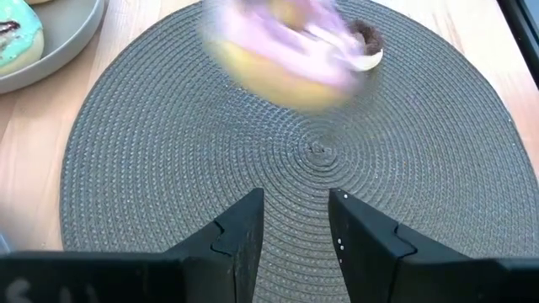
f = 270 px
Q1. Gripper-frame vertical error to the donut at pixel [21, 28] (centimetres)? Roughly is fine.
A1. 7 cm up.

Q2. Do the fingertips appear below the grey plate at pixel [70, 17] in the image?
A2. Yes.

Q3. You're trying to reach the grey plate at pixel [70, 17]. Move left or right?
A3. Left.

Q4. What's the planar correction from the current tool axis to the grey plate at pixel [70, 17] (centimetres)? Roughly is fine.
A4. 18 cm to the left; 9 cm up.

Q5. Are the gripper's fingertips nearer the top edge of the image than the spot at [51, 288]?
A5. Yes.

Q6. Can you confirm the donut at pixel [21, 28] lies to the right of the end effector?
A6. No.

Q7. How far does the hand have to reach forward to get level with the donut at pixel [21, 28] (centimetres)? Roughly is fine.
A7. About 12 cm.

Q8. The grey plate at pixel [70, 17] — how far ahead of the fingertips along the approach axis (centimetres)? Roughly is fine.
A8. About 16 cm.

